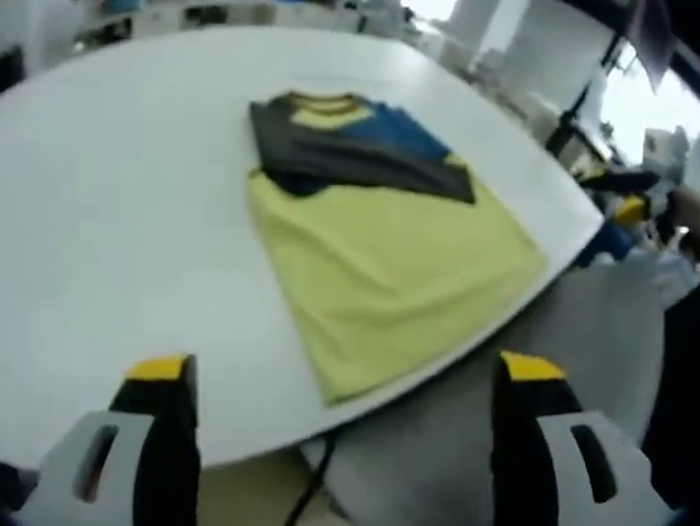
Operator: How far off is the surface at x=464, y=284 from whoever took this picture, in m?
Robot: about 0.287 meters
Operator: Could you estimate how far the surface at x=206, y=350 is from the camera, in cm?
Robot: about 18.5 centimeters
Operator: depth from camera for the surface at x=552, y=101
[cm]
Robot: about 314.1 centimeters
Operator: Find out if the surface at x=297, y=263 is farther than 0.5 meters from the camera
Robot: no
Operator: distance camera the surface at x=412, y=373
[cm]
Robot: about 22.1 centimeters
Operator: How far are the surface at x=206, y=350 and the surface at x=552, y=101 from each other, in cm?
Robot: about 527.2 centimeters
